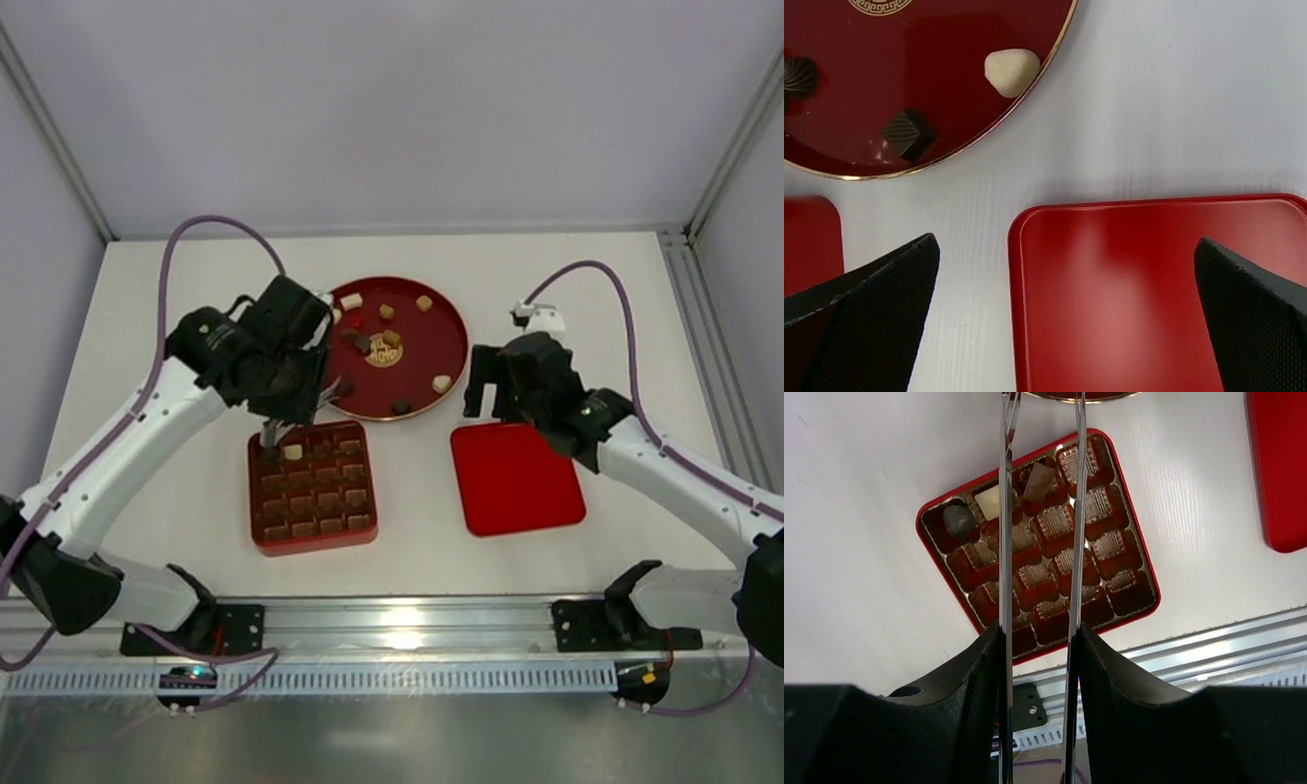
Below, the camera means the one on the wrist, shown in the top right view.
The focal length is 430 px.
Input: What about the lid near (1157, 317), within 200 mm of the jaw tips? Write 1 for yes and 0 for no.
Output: 1
